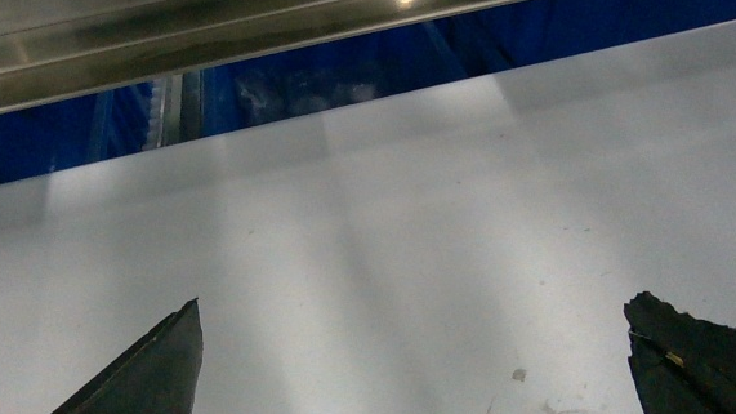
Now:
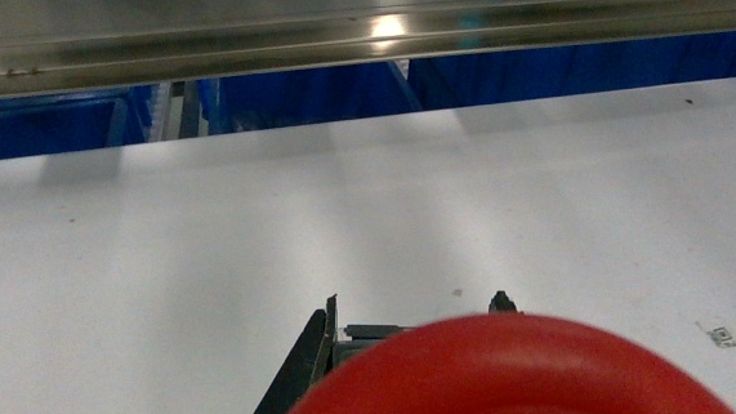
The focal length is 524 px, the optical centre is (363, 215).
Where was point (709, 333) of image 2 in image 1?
out of view
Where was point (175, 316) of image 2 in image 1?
out of view
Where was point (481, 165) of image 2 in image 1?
[540, 160]
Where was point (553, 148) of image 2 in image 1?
[643, 122]
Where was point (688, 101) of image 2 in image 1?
out of view
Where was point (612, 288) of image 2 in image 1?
out of view
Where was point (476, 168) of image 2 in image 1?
[533, 164]
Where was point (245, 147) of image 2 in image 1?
[210, 161]
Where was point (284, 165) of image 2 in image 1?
[263, 185]
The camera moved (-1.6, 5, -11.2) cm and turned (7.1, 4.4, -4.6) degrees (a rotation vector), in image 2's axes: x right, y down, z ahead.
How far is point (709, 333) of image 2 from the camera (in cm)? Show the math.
Same point in image 1: out of view, so can't triangulate
Estimated depth ≈ 31.3 cm
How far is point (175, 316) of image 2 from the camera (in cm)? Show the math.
Same point in image 1: out of view, so can't triangulate
Estimated depth ≈ 30.6 cm
